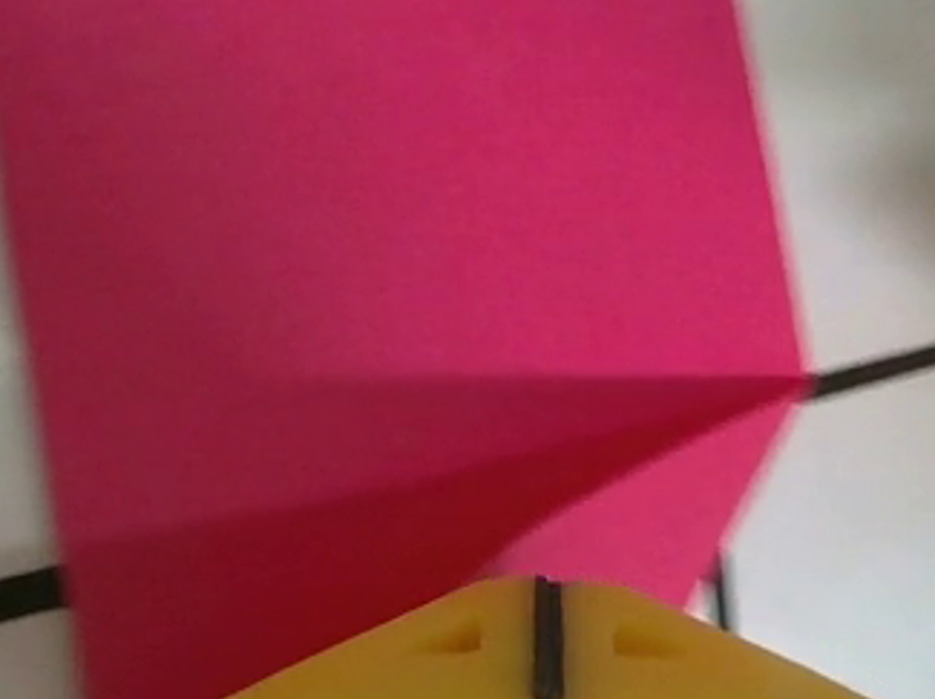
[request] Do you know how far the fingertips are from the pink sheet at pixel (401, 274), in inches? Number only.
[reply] 1.8
